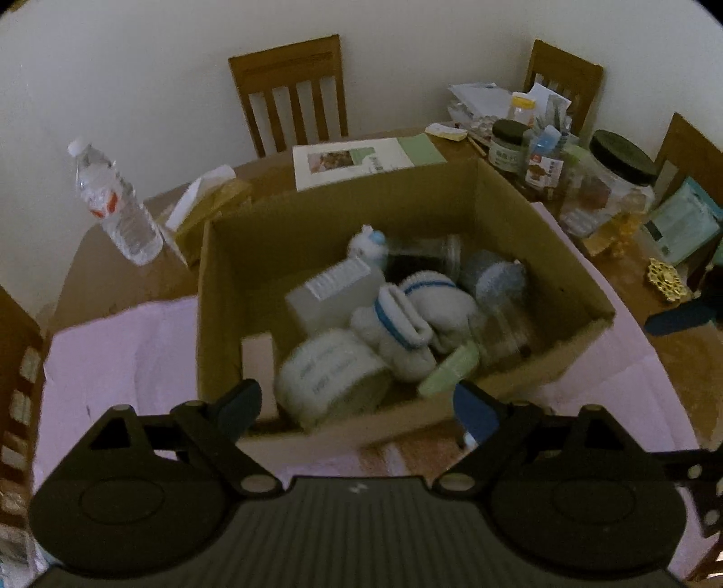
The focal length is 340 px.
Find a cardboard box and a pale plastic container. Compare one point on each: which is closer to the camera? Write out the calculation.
Cardboard box: pixel (262, 249), depth: about 33.5 cm
Pale plastic container: pixel (322, 305), depth: about 27.3 cm
Depths: 27.3 < 33.5
Closer to the camera: pale plastic container
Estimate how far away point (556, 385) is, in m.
0.268
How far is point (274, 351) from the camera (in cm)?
28.3
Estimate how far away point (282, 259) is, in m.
0.352
